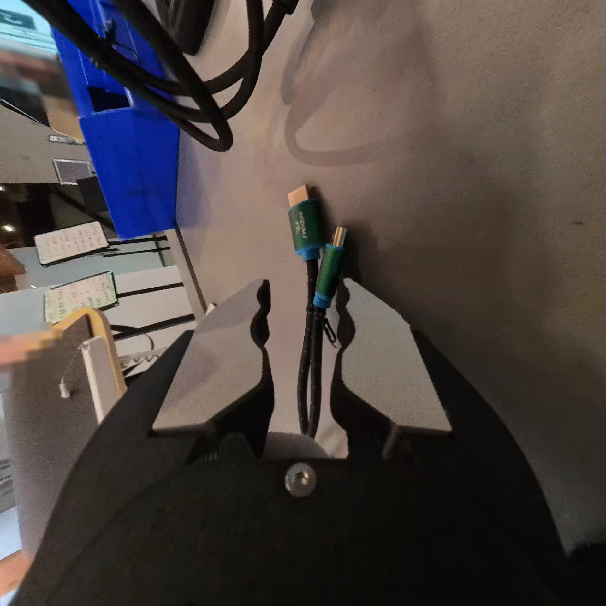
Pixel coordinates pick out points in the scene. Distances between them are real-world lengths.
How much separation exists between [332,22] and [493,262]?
0.120 meters

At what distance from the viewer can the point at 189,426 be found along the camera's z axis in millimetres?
62

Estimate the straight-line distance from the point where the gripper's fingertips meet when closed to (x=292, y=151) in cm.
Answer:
8.2

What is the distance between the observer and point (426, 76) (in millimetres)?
85

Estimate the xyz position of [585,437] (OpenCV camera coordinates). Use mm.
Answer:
(83, 40, 75)

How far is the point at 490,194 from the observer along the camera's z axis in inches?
3.11

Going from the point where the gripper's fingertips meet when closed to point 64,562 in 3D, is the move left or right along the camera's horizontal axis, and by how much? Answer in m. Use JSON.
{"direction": "left", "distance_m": 0.040}

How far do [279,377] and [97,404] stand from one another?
0.832 ft

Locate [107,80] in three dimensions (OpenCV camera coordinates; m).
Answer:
(-0.313, -0.356, 0.408)

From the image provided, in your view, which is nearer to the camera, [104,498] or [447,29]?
[104,498]

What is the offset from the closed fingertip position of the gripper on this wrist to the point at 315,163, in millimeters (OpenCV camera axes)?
(6, -66, -3)

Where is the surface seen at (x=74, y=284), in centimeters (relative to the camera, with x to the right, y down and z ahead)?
(-123.2, -10.1, 136.8)

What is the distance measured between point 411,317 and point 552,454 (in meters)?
0.062

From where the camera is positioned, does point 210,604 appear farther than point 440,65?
No

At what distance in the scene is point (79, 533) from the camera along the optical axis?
45 mm

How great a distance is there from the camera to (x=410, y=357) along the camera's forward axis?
3.17 inches

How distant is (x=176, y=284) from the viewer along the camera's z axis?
1.615 metres

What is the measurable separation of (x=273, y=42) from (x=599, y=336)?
19.7cm

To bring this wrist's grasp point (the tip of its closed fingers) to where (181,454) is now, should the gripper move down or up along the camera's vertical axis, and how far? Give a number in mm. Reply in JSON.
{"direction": "down", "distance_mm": 44}

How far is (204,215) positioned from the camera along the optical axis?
340 millimetres

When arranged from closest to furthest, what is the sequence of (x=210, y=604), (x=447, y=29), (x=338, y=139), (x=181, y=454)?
(x=210, y=604) < (x=181, y=454) < (x=447, y=29) < (x=338, y=139)

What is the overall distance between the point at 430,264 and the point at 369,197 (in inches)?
1.64

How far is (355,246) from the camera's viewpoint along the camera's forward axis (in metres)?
0.131

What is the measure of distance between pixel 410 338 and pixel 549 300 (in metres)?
0.040

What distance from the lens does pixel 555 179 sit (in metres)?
0.067

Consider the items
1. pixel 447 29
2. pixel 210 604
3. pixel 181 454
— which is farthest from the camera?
pixel 447 29

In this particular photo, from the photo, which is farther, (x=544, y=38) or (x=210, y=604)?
(x=544, y=38)
